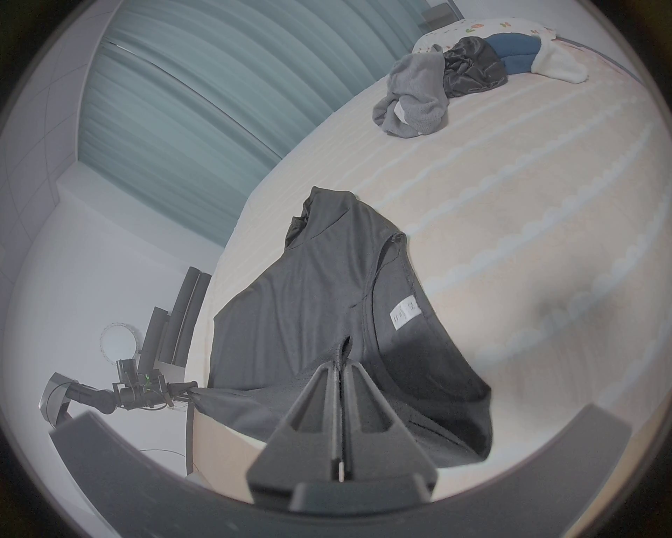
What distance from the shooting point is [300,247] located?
355 mm

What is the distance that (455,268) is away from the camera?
15.6cm

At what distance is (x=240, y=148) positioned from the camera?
4.108 ft

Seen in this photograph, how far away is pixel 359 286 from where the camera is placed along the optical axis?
0.218 metres

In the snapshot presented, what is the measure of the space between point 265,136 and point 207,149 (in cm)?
55.4

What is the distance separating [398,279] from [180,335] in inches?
90.30

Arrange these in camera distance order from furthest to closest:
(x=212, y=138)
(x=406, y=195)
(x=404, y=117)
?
(x=212, y=138) → (x=404, y=117) → (x=406, y=195)

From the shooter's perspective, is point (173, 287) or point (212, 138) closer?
point (212, 138)

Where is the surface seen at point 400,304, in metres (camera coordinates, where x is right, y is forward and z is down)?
(0.065, 0.174, 0.035)

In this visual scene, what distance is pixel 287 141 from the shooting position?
127.2 cm

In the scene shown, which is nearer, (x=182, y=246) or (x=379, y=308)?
(x=379, y=308)

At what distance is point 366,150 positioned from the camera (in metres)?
0.372

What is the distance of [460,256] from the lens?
156 mm

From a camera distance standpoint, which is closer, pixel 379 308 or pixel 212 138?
pixel 379 308

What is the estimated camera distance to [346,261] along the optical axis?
0.831 ft

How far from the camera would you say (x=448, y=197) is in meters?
0.189

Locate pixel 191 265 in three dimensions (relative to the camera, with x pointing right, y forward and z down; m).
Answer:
(-1.784, 1.873, -0.046)

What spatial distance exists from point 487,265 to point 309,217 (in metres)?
0.335

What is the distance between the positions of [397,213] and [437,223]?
0.201ft

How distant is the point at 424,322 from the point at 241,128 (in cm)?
172.7

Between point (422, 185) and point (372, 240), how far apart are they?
0.348 ft

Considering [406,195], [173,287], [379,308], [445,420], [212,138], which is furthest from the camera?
[173,287]

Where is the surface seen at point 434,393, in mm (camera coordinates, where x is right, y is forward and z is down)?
(79, 117, 99)
